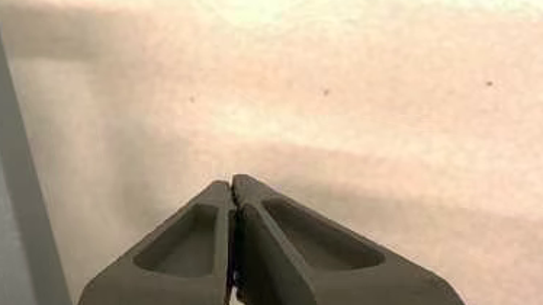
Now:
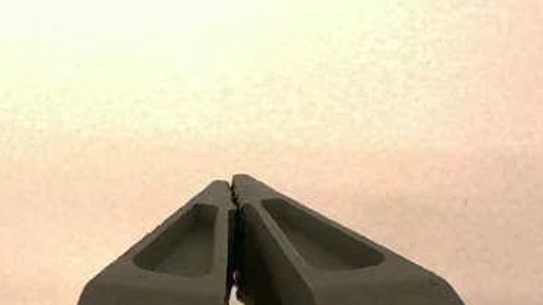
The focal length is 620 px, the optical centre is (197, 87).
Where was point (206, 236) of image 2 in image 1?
on the gripper
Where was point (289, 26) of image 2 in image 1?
[370, 164]
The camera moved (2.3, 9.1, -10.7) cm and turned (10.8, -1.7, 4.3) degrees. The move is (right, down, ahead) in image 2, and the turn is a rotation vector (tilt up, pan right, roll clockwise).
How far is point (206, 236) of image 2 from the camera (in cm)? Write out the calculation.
Same point in image 1: it moves with the camera, so can't triangulate
Depth by eye ≈ 10.3 cm
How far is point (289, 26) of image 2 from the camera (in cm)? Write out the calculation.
Same point in image 1: (370, 164)
Lens distortion: small
Corrected for the turn = (370, 164) rotated by (-10.8, 1.7, -4.3) degrees = (408, 273)
Shift in y = 273 - 26 = 247 px
Pixels from centre = 273 - 87 = 186 px
Depth = (focal length · move down - pixels from centre · move ahead) / shift = (620 · 9.1 - 186 · (-10.7)) / 247 = (5642 - (-1990.2)) / 247 = 7632.2 / 247 = 30.9 cm
